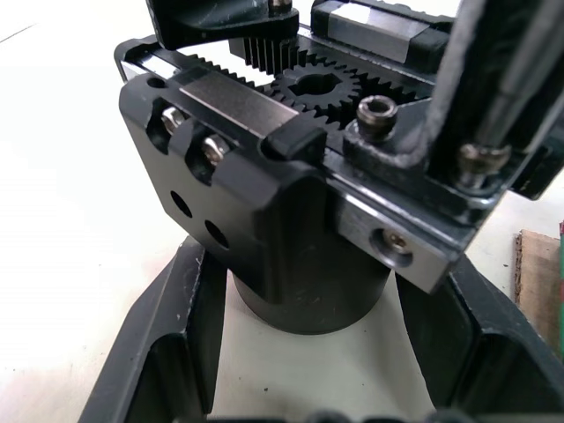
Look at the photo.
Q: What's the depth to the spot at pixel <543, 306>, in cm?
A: The range from the camera to the spot at pixel <543, 306> is 9.4 centimeters.
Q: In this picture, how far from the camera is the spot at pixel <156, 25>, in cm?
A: In camera coordinates, the spot at pixel <156, 25> has a depth of 6.9 centimeters.
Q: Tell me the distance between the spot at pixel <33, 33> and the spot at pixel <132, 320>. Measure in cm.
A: Straight-line distance, the spot at pixel <33, 33> to the spot at pixel <132, 320>: 24.5 centimeters.
